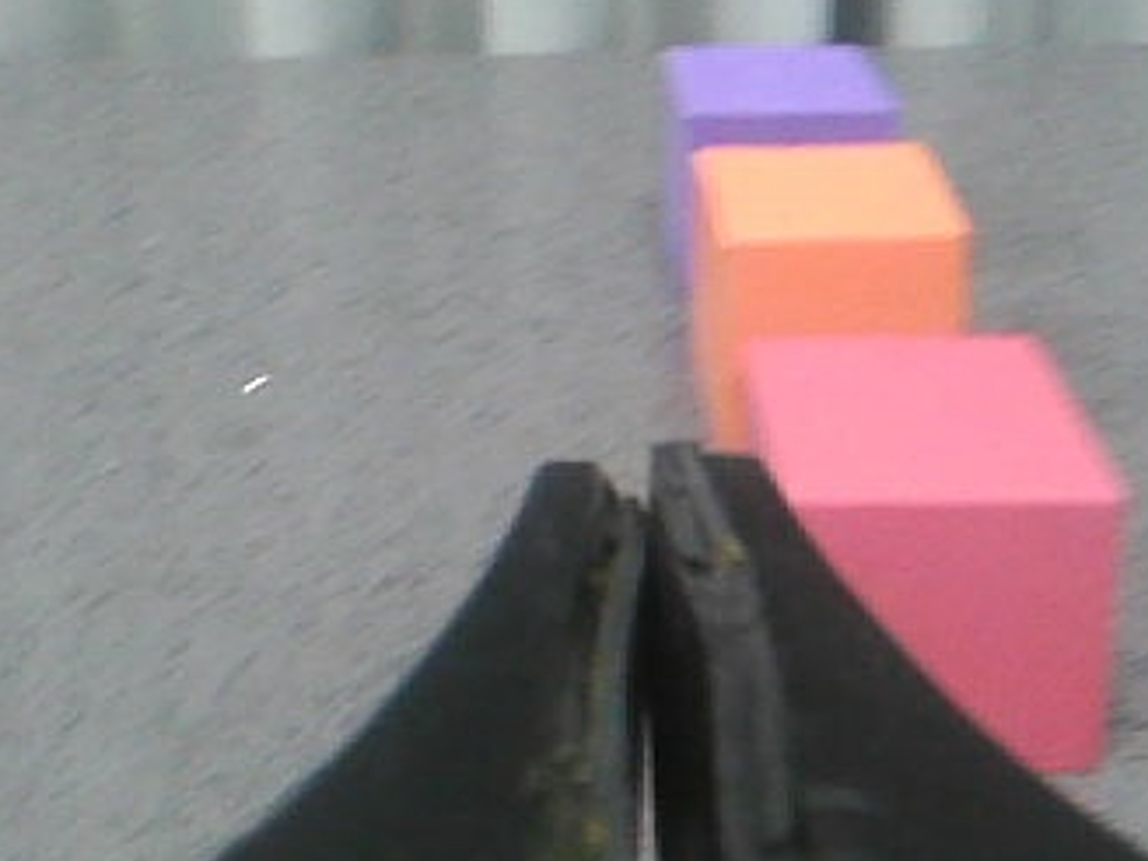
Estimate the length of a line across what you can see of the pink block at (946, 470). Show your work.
True size ~ 8.4 cm
Opposite edges: (860, 336), (1104, 716)
Size in the image = sqrt((1104 - 860)**2 + (716 - 336)**2) = 452 px
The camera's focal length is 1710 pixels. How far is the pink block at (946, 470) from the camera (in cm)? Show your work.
Depth = focal length * true size / size in the image = 1710 * 8.4 / 452 = 31.8 cm
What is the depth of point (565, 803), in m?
0.075
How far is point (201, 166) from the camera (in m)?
0.595
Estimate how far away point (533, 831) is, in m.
0.072
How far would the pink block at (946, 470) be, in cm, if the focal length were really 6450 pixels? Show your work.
Depth = focal length * true size / size in the image = 6450 * 8.4 / 452 = 119.9 cm
